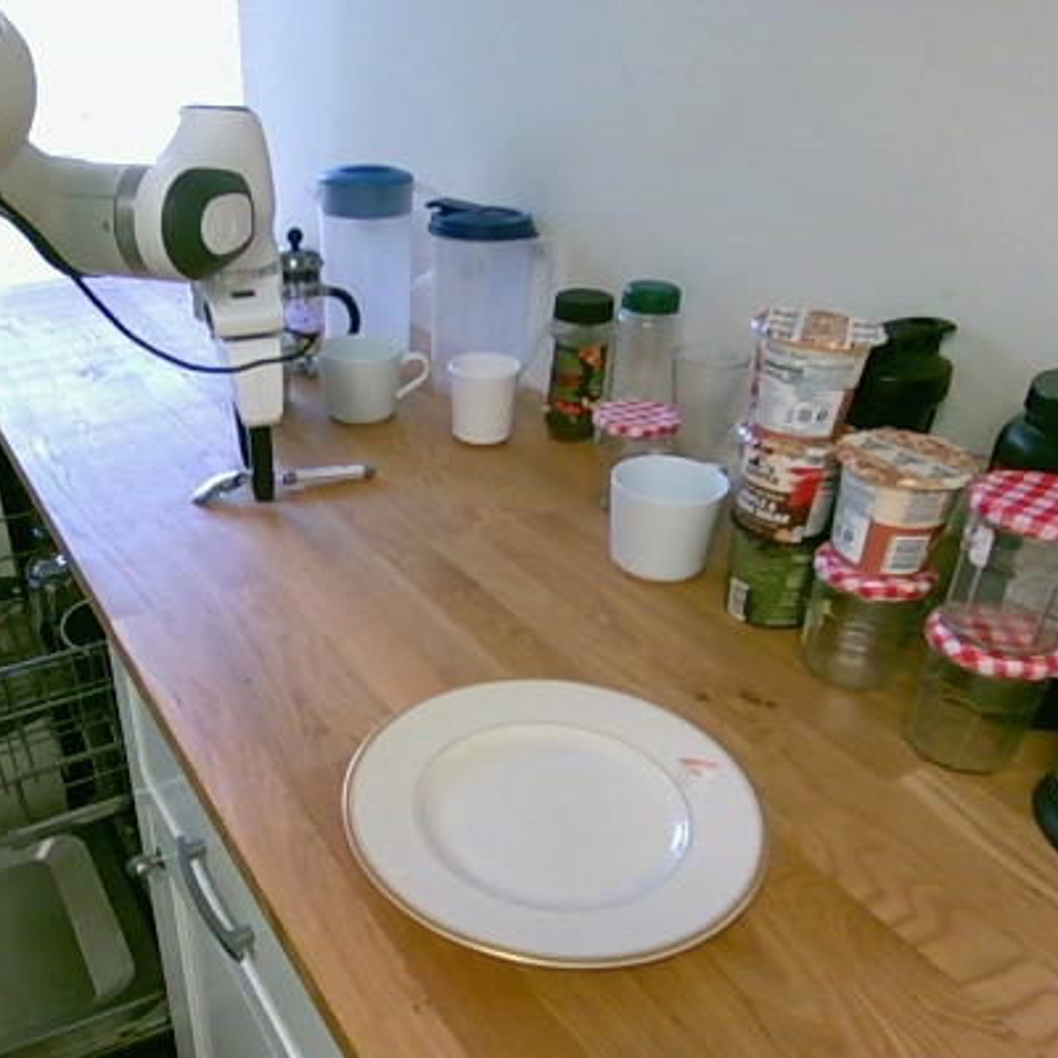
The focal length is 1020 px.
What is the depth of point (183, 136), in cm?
82.7
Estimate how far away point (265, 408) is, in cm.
91.3
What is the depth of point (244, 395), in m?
0.90
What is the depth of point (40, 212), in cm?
82.2
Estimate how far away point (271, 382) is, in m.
0.90
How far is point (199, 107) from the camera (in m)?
0.84
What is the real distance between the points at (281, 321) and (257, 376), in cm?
5.2
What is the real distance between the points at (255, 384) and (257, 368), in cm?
1.4
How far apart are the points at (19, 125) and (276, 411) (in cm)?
33.0
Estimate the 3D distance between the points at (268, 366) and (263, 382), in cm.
1.5
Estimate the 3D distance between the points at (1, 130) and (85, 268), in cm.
23.7
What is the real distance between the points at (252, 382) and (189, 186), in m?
0.17
